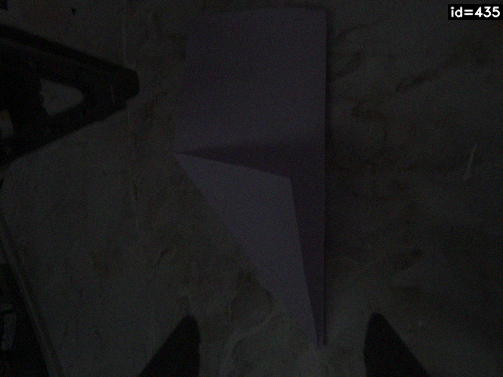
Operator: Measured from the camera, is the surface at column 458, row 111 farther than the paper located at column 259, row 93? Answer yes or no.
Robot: No.
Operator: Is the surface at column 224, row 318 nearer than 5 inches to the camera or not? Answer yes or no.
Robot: No.
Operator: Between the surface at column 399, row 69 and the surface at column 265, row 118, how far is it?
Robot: 3.4 inches.
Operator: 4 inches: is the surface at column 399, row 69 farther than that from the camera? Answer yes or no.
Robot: Yes.
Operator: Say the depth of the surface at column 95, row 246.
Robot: 13.7 inches.
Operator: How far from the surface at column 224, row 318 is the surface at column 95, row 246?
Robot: 7.5 inches.
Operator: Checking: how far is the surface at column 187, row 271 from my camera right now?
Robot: 10.1 inches.
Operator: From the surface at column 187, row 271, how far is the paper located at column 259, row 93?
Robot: 5.5 inches.
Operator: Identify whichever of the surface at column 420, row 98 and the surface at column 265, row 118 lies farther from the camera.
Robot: The surface at column 265, row 118.
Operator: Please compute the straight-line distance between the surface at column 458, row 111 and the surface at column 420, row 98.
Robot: 0.8 inches.
